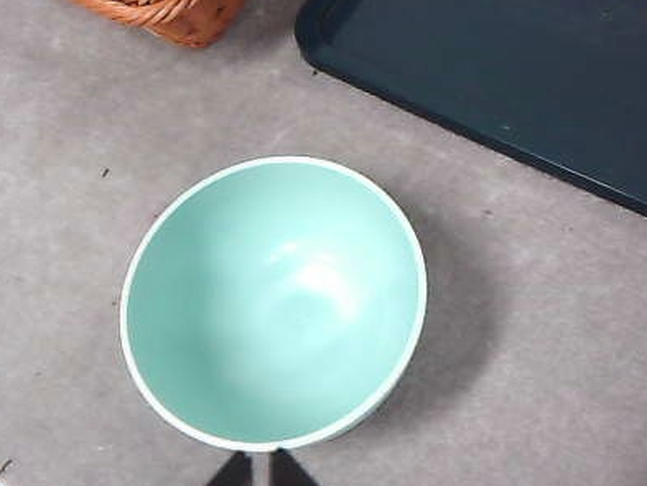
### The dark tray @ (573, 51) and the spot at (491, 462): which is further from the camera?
The dark tray @ (573, 51) lies farther out.

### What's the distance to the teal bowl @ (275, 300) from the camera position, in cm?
33.2 cm from the camera.

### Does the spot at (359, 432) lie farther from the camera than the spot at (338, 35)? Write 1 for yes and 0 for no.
0

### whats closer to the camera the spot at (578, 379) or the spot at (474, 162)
Closer: the spot at (578, 379)

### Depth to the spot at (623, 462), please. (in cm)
That's 28.1 cm.

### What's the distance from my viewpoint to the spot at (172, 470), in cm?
That's 31.5 cm.

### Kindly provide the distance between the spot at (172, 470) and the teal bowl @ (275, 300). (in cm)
Roughly 8.8 cm in a straight line.

